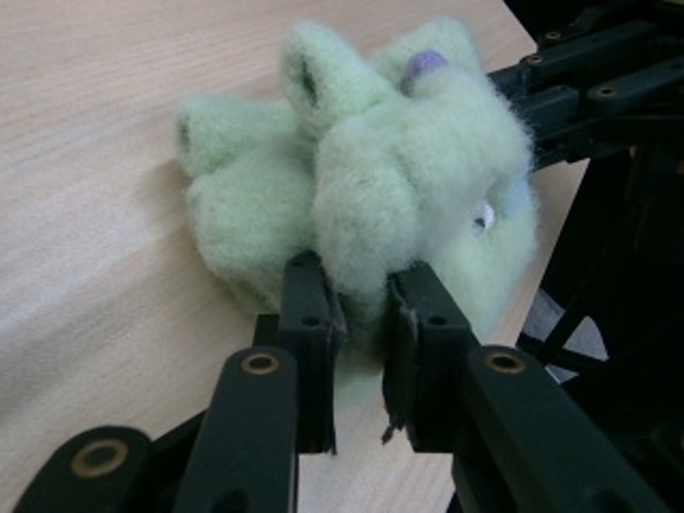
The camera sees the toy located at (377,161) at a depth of 8.0 cm.
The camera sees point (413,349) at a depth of 7.4 cm.
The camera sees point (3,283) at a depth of 9.1 cm.
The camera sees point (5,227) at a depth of 9.5 cm.
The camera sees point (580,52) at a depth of 16.2 cm.
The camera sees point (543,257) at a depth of 23.4 cm.
